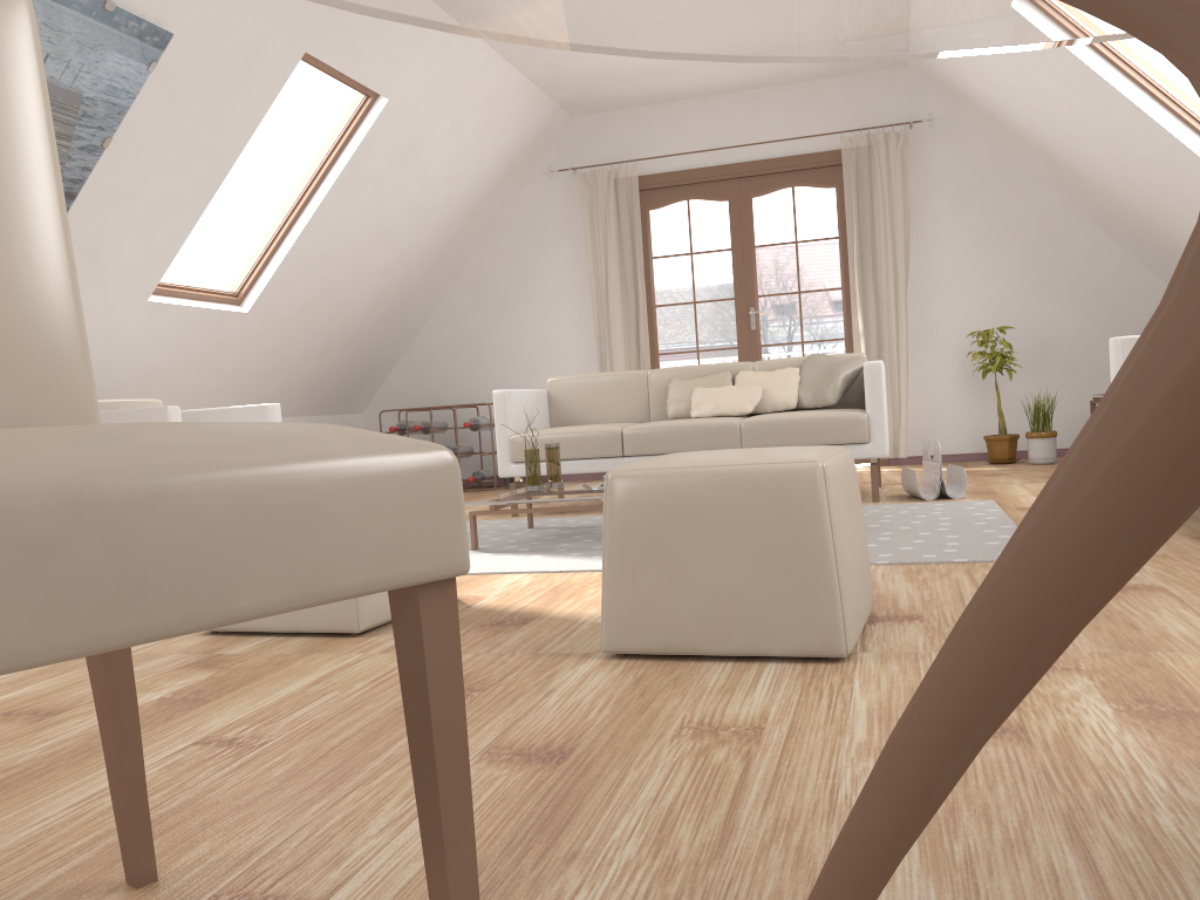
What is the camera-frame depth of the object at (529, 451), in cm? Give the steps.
Edges: (526, 413), (537, 489)
Actual size across the line of sight ≈ 31.2 cm
Size in pixels = √((537 − 526)² + (489 − 413)²) = 77 px
Focal length ≈ 1040 px
Distance from the camera = focal length × actual size / size in pixels = 1040 × 31.2 / 77 = 421.4 cm
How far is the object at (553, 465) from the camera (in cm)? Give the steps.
Edges: (552, 442), (555, 487)
Actual size across the line of sight ≈ 18.9 cm
Size in pixels = √((555 − 552)² + (487 − 442)²) = 45 px
Distance from the camera = focal length × actual size / size in pixels = 1040 × 18.9 / 45 = 436.8 cm
